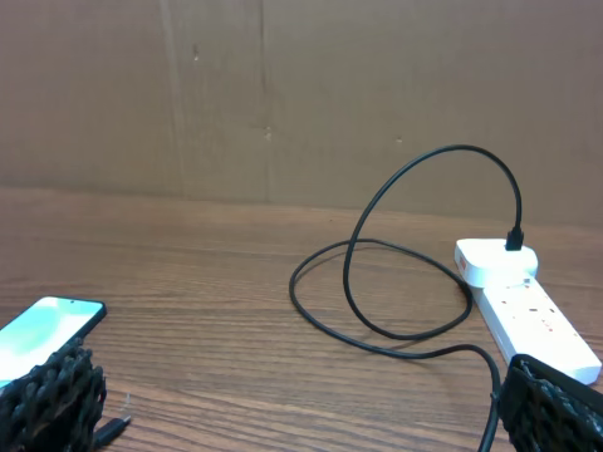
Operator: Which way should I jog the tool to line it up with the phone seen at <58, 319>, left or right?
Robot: Left
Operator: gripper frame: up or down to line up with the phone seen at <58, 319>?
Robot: Down
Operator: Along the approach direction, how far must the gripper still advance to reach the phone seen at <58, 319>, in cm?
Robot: 23.6 centimetres
